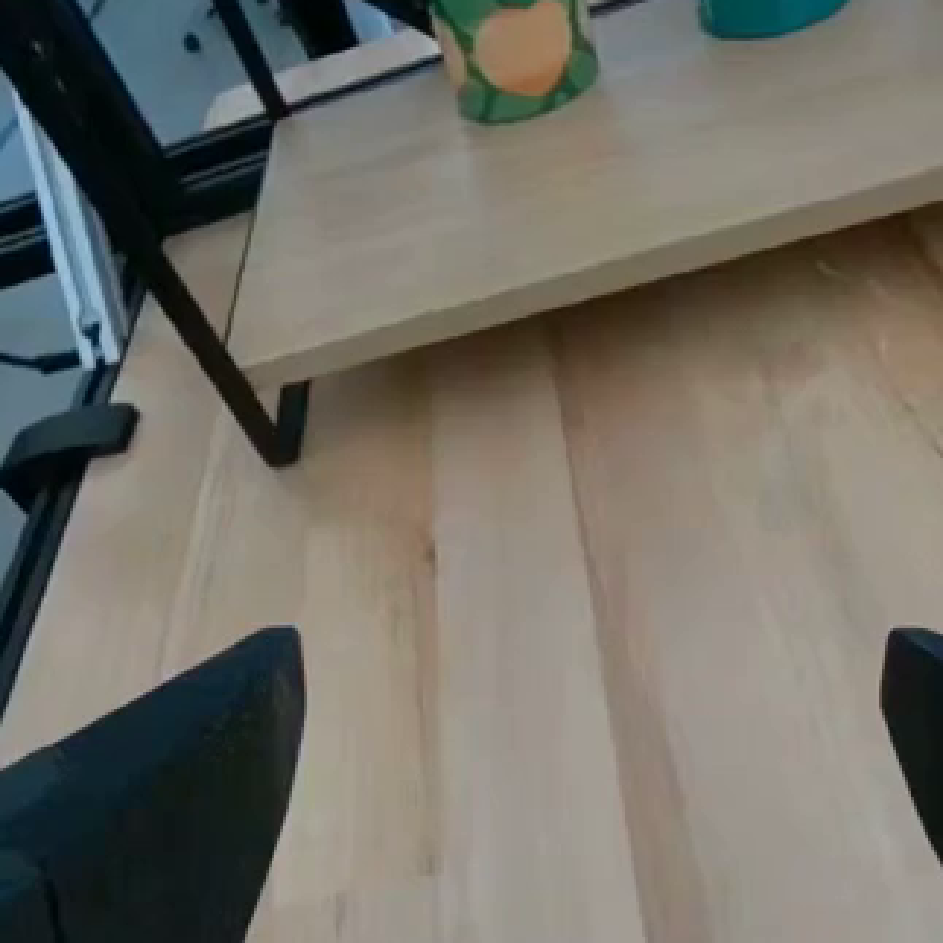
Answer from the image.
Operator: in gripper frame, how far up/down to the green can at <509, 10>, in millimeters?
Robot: 105 millimeters up
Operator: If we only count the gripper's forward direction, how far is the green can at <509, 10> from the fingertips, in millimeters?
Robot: 313 millimeters
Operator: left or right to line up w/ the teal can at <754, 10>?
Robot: right
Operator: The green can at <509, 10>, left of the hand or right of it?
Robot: left
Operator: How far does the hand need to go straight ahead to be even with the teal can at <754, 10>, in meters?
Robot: 0.325 meters
